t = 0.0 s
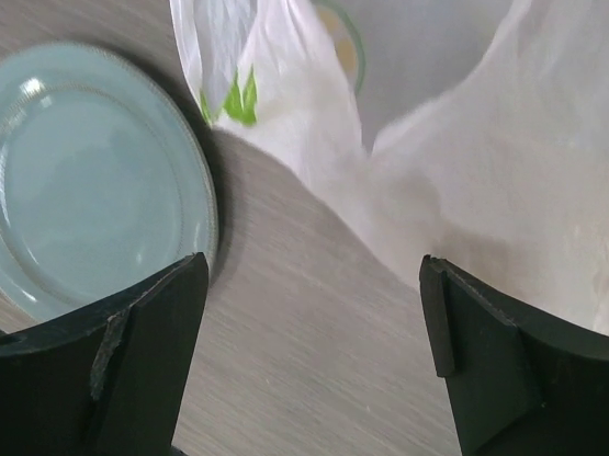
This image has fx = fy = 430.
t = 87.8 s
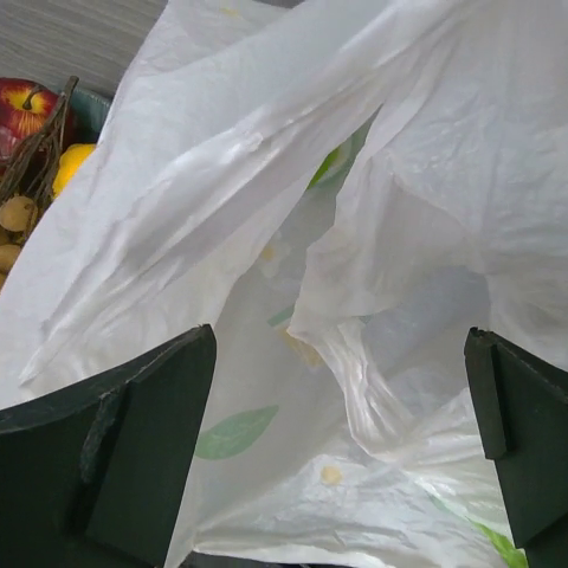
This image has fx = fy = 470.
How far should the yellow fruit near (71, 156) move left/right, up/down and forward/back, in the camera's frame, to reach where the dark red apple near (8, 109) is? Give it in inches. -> left 1.7 inches; up 1.3 inches; back 0.1 inches
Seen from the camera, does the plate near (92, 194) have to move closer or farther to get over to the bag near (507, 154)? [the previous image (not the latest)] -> closer
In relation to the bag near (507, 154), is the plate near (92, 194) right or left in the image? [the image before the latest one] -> left
